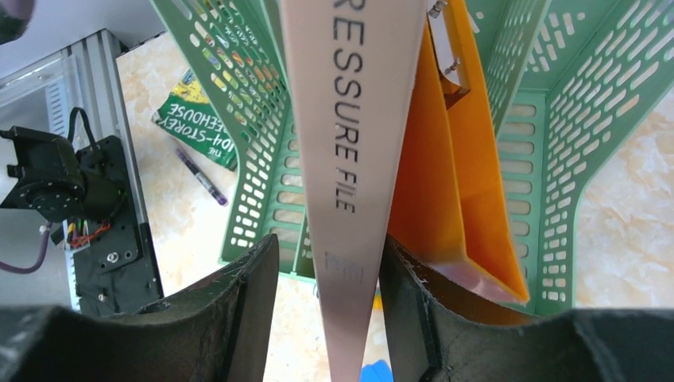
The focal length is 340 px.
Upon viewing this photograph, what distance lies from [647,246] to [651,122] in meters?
0.14

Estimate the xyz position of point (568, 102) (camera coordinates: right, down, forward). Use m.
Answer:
(0.229, -0.090, 0.337)

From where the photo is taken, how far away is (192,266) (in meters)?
0.45

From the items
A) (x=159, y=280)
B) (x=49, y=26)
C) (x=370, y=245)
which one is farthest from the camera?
(x=49, y=26)

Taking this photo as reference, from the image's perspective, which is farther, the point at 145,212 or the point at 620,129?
the point at 145,212

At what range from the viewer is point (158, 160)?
498 millimetres

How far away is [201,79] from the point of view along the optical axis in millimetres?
276

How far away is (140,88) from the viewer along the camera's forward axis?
0.54m

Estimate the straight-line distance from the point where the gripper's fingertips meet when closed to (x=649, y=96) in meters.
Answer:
0.23

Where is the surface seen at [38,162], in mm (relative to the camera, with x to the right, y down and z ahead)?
(-316, -32, 359)

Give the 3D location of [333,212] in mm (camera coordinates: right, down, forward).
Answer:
(-1, 5, 101)

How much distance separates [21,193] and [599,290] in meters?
0.61

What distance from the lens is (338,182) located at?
0.302 ft

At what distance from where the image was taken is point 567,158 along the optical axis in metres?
0.32

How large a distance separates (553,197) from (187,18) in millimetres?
367

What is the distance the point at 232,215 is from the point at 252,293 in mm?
282

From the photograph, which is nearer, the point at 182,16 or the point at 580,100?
the point at 182,16

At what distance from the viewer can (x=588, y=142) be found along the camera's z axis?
28.4 cm

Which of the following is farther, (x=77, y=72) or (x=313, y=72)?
(x=77, y=72)

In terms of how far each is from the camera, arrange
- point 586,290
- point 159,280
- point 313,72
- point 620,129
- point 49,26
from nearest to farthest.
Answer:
point 313,72, point 620,129, point 586,290, point 159,280, point 49,26

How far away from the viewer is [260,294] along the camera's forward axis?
105 mm

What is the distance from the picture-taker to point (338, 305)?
140 millimetres

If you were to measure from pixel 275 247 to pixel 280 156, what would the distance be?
33.3 cm

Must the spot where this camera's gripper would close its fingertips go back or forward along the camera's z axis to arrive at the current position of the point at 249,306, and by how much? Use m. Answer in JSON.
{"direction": "back", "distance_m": 0.056}

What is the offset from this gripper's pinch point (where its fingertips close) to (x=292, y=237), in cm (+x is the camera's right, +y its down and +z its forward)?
(-5.0, 3.4, 27.3)

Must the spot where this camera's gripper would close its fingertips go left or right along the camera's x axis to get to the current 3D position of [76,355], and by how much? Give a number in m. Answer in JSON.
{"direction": "left", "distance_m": 0.023}

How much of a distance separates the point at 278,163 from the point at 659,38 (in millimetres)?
372
